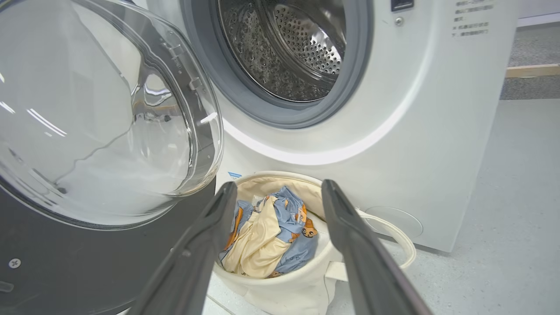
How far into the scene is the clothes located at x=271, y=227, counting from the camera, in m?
approx. 0.426 m
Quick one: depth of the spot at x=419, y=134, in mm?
approx. 289 mm
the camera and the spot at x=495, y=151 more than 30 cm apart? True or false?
true
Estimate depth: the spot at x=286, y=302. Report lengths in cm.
approx. 35.9 cm
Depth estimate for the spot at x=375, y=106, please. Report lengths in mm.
approx. 314 mm
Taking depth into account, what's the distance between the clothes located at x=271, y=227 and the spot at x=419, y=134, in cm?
approx. 30.0 cm
